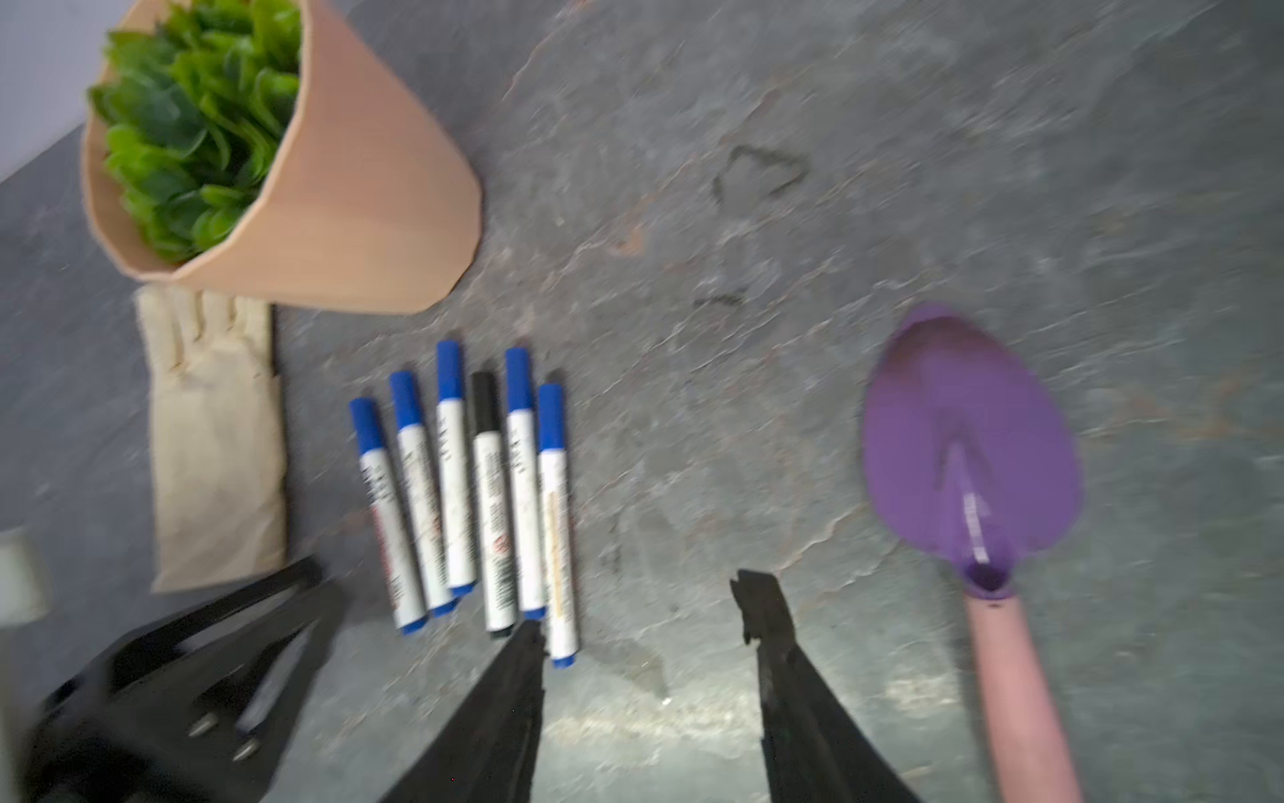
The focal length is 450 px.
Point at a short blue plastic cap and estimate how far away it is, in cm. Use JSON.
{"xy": [408, 408], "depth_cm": 27.5}
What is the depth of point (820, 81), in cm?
22.8
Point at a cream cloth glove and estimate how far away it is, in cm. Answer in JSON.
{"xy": [207, 332], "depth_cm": 33.8}
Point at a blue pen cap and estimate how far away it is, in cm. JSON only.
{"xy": [515, 358], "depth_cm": 25.5}
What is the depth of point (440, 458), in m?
0.277
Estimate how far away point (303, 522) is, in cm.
30.5
